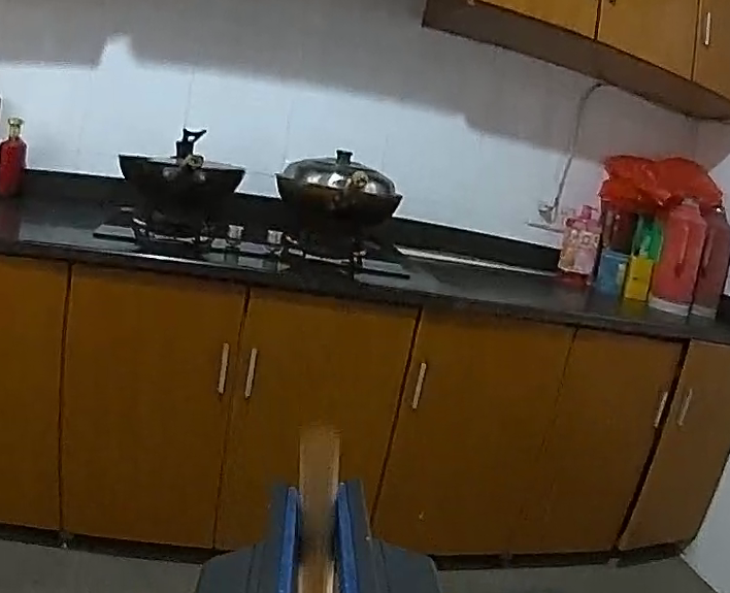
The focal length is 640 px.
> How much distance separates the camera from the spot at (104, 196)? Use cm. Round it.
Depth: 170 cm.
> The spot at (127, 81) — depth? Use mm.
1665 mm, roughly.
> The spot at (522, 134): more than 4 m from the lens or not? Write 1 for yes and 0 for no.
0
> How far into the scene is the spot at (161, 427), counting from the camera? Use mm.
1334 mm.
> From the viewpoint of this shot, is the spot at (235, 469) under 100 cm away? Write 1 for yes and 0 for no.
0
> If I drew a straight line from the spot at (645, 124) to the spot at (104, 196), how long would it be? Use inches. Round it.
Looks like 71 in.
